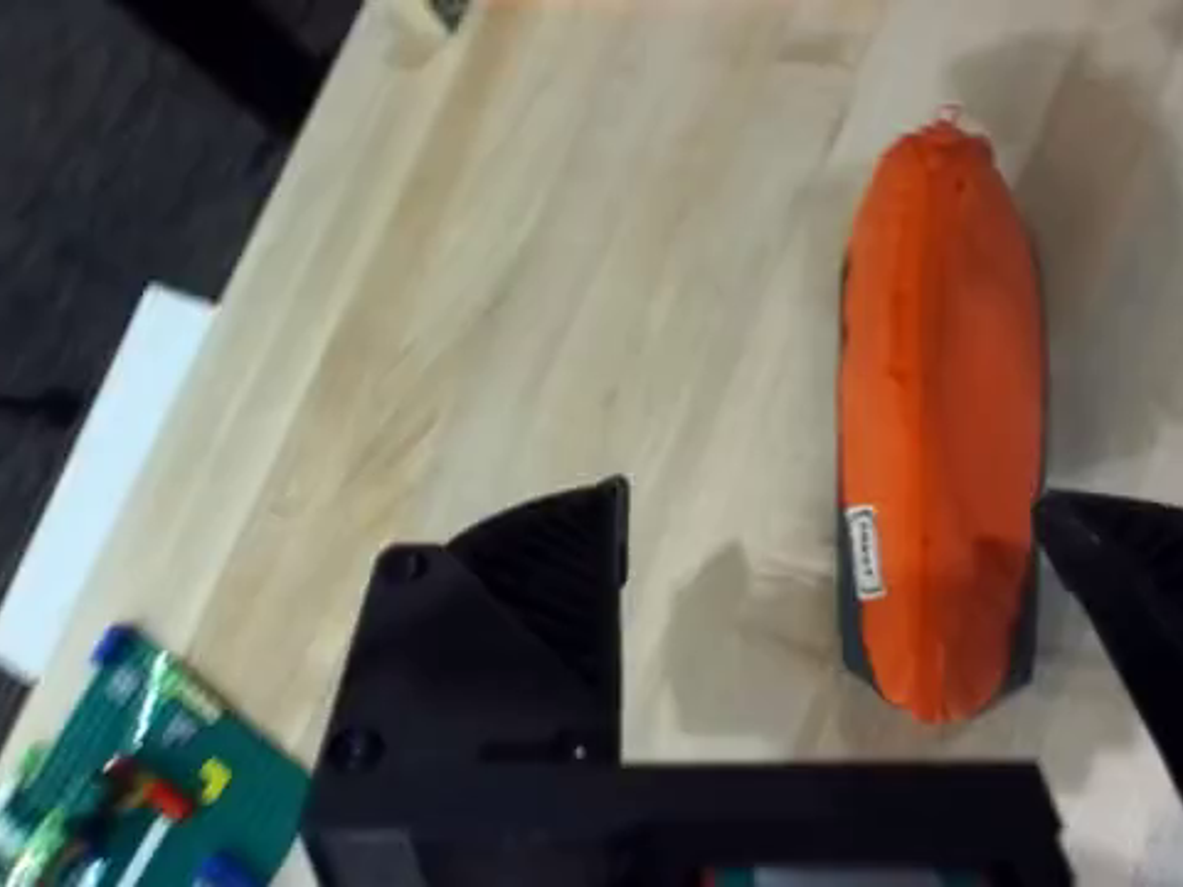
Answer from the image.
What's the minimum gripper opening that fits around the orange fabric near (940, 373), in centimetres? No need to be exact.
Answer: 8 centimetres
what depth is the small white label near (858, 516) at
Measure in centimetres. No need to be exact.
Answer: 35 centimetres
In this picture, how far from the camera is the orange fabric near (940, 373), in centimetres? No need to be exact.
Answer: 32 centimetres
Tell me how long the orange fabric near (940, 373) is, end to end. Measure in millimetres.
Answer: 231 millimetres
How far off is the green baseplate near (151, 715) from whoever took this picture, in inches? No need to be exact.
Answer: 19 inches
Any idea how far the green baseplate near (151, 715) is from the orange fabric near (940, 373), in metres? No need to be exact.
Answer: 0.44 metres
